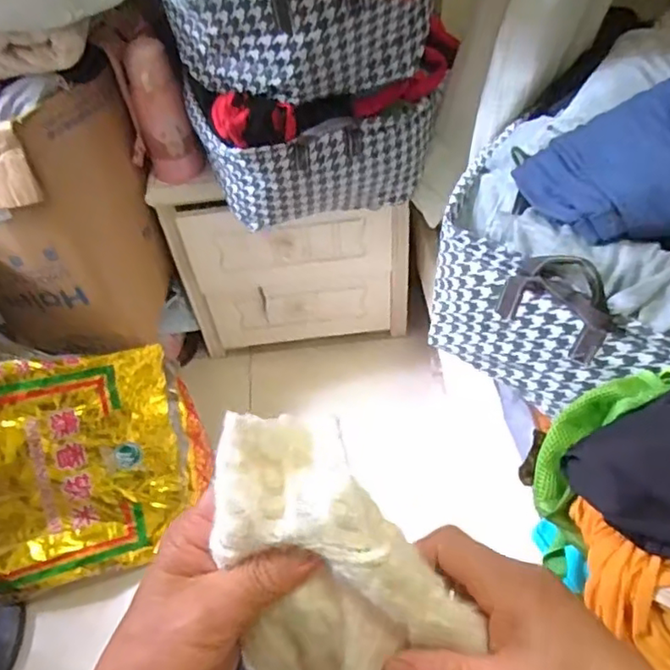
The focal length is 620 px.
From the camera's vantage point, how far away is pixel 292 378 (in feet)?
4.431

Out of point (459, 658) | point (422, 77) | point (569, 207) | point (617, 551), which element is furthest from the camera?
point (422, 77)

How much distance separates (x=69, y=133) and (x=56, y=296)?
265mm

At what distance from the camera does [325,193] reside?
0.926 m

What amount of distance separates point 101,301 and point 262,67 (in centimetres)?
48.7

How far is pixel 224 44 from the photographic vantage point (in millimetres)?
749

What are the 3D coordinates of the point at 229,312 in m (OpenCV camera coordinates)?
(-0.215, -0.045, 1.258)

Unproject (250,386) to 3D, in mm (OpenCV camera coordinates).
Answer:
(-183, 111, 1336)

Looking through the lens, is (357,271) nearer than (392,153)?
No

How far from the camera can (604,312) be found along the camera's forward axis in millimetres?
540

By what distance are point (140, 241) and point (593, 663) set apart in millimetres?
963

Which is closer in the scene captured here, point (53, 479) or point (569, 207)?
point (569, 207)

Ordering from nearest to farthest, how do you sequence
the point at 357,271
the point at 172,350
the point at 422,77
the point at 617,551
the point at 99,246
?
the point at 617,551, the point at 422,77, the point at 99,246, the point at 357,271, the point at 172,350

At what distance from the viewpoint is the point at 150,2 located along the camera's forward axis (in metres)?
0.927

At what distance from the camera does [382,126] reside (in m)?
0.872

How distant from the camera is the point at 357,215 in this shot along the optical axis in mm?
1067

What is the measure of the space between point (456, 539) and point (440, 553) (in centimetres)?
1.2

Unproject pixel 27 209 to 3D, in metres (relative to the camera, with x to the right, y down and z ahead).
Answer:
(-0.461, -0.188, 0.926)

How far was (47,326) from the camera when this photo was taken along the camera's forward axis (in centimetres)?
106.1

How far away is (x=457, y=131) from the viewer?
3.026ft

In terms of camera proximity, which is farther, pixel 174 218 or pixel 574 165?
pixel 174 218

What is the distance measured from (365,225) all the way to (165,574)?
860 millimetres

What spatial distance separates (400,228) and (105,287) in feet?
1.709
